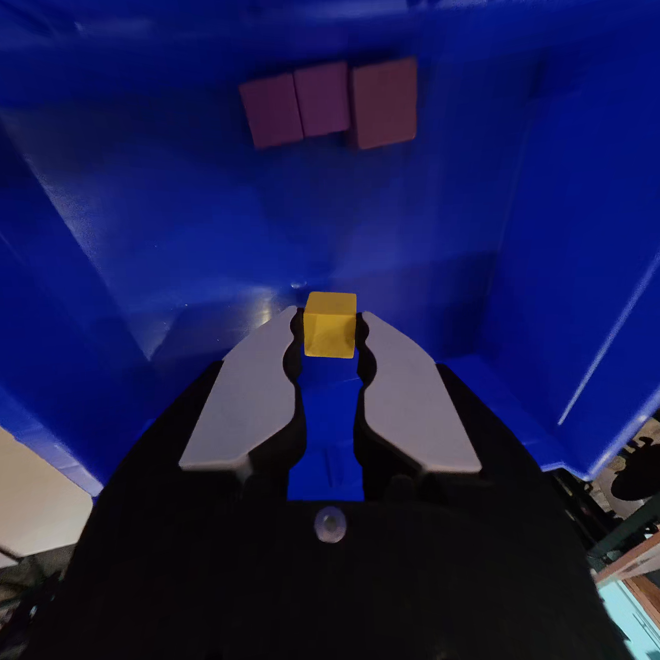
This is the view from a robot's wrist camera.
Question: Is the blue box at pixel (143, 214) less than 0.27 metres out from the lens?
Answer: Yes

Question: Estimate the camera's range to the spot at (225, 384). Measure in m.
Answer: The image puts the spot at (225, 384) at a depth of 0.085 metres.

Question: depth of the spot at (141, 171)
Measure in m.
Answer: The z-distance from the camera to the spot at (141, 171) is 0.125 metres.

